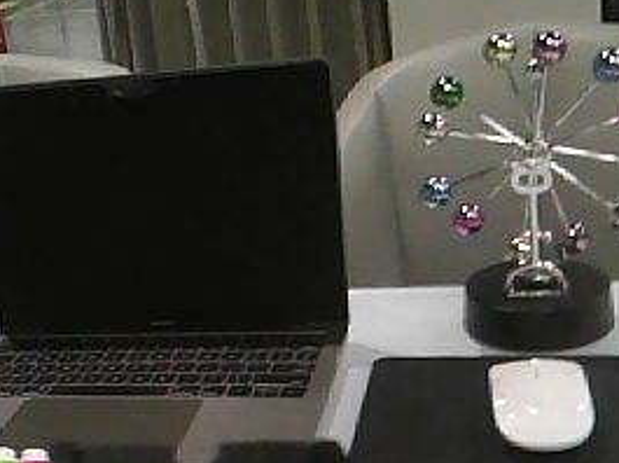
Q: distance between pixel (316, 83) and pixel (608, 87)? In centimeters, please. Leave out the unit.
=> 34.8
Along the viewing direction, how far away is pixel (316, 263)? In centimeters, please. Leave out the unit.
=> 88.5
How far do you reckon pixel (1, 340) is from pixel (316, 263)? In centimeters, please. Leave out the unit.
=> 27.3
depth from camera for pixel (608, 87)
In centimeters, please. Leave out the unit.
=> 108.6
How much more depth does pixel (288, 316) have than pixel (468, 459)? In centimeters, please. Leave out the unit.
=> 18.5
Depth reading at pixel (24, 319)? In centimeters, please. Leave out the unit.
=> 94.3
